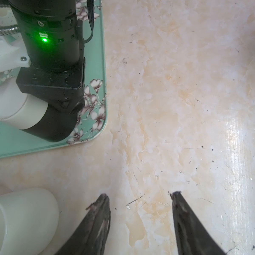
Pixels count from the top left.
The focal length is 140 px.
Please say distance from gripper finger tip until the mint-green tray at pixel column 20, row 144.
Close to 32.6cm.
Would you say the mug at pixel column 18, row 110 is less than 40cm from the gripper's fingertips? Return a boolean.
true
